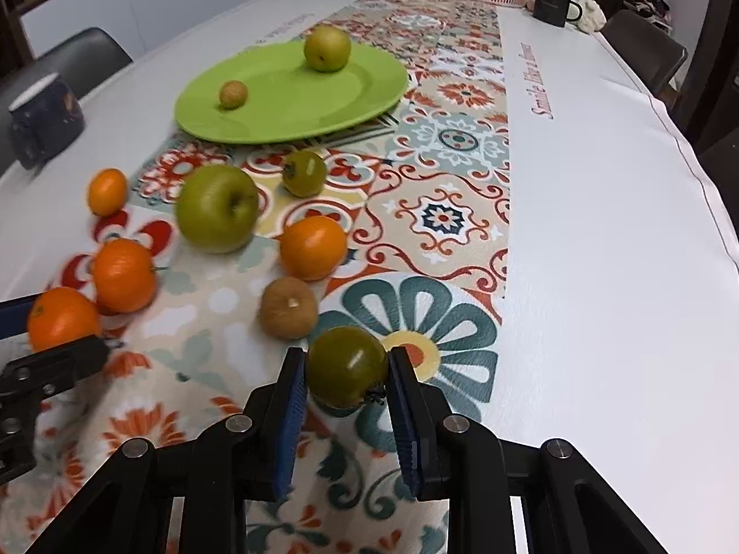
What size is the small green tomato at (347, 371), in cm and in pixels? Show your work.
Actual span ≈ 2.4 cm
Opposite edges: (315, 338), (368, 393)
Span in the image = √((368 − 315)² + (393 − 338)²) = 76 px
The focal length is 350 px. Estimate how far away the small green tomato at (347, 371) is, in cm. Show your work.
Depth = focal length × actual span ÷ span in the image = 350 × 2.4 ÷ 76 = 11.1 cm
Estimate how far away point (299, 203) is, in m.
0.219
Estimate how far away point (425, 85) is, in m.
0.316
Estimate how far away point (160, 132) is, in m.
0.291
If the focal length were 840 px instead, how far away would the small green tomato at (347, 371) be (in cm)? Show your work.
Depth = focal length × actual span ÷ span in the image = 840 × 2.4 ÷ 76 = 26.5 cm
